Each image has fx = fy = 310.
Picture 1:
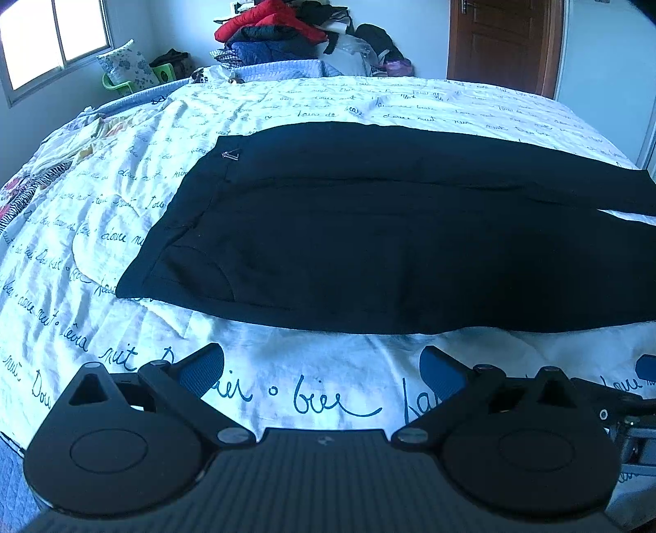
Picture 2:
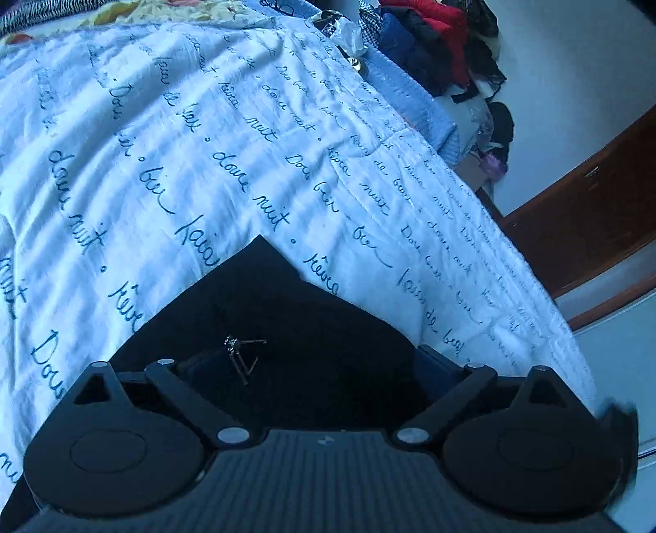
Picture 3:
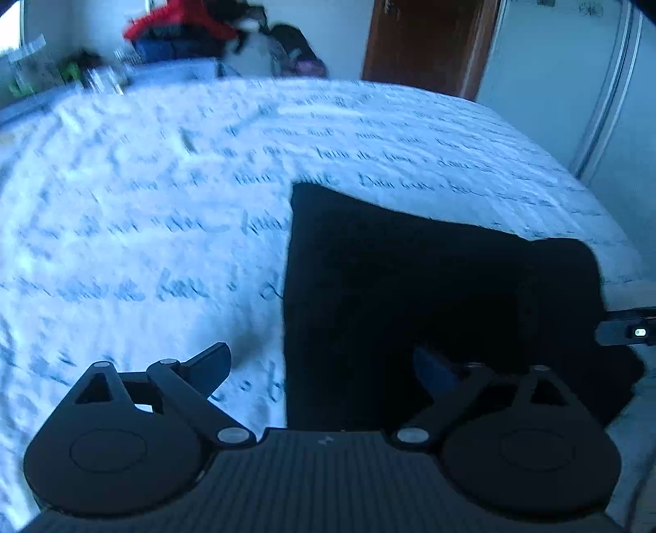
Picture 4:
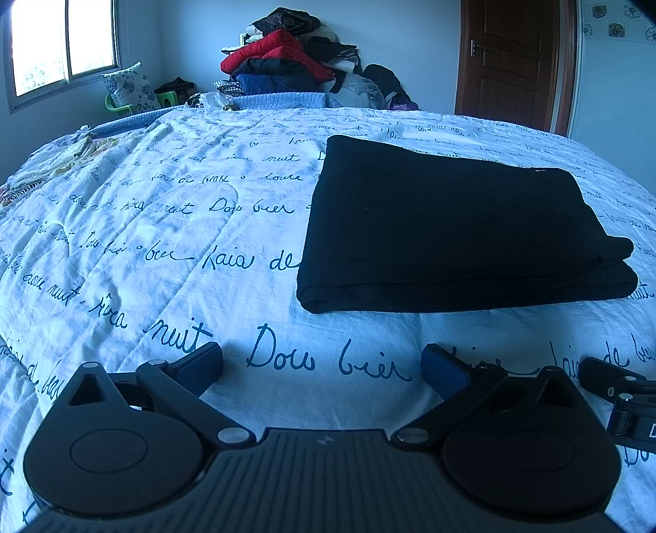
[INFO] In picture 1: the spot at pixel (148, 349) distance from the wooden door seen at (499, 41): 104.4 in
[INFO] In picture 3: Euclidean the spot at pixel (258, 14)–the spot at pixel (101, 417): 91.6 in
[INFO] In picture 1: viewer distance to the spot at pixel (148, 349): 7.9 in
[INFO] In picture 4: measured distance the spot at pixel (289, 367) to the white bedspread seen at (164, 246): 5.9 in
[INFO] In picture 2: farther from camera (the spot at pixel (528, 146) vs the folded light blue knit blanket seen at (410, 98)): the spot at pixel (528, 146)
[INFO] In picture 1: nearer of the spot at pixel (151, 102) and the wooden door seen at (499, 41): the spot at pixel (151, 102)
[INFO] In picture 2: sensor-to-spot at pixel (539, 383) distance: 3.0 in
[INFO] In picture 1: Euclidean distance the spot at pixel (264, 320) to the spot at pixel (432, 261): 5.2 in
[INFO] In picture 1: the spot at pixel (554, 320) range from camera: 7.2 in
